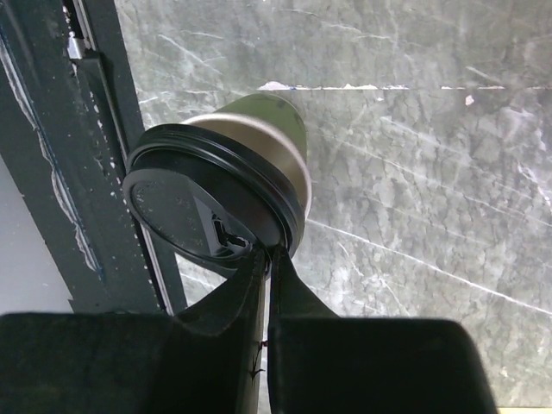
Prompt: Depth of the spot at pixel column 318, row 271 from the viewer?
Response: Depth: 0.337 metres.

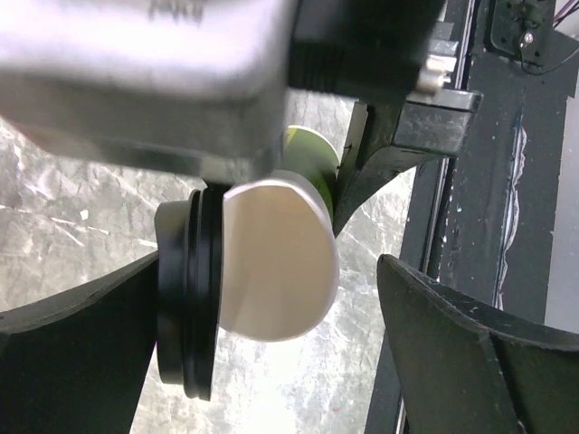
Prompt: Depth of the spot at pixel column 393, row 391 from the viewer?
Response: Depth: 0.301 metres.

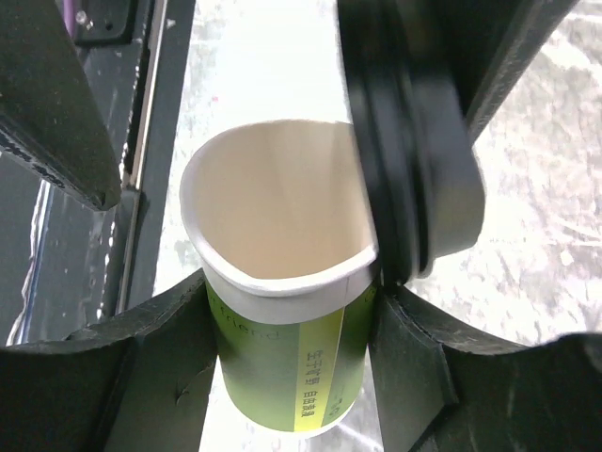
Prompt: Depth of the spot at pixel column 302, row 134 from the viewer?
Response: Depth: 0.137 metres.

